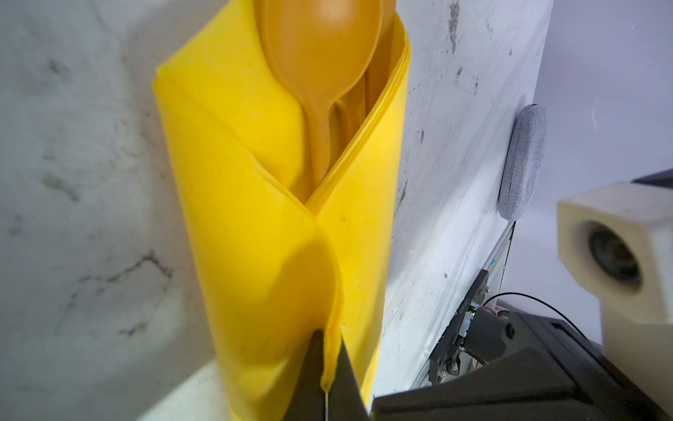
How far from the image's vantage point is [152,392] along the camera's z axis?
0.247 feet

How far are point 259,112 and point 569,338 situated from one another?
0.165 m

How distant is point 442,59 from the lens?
16.0 cm

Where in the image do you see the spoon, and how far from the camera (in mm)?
(322, 51), 75 mm

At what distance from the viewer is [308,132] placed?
0.275 ft

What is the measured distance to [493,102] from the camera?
0.852 ft

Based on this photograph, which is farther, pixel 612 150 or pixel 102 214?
pixel 612 150

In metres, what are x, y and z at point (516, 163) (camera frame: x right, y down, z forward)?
(0.255, -0.063, 0.353)

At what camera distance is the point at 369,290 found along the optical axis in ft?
0.402

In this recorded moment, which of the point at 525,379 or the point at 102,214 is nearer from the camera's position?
the point at 102,214

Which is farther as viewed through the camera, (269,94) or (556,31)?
(556,31)

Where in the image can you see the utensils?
(349, 103)

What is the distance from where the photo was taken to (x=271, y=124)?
2.91 inches

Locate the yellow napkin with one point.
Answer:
[258,234]

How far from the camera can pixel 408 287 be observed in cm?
20.8

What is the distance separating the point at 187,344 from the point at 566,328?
0.575 ft

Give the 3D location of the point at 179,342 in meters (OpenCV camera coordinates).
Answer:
(-0.052, 0.041, 0.078)

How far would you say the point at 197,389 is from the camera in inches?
3.43

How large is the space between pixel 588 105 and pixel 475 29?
1.307 ft

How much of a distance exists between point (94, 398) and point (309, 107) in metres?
0.100
